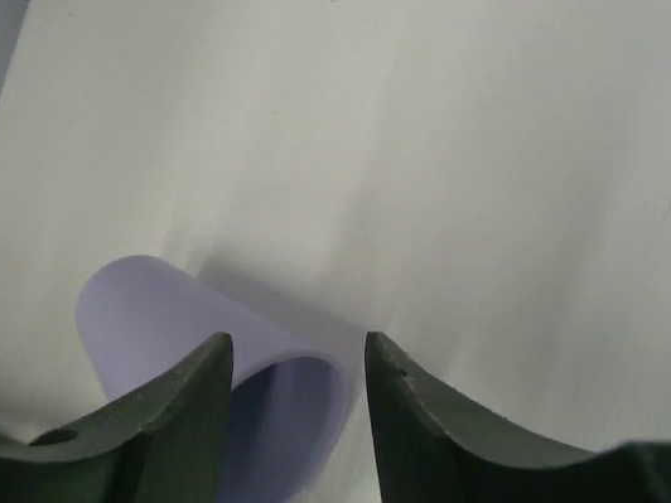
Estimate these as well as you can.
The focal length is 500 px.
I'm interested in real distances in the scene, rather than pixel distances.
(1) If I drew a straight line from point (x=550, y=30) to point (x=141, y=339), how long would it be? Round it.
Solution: roughly 21 centimetres
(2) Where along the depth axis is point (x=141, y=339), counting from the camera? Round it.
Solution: Around 20 centimetres.
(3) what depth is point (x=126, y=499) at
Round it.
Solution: Approximately 6 centimetres.
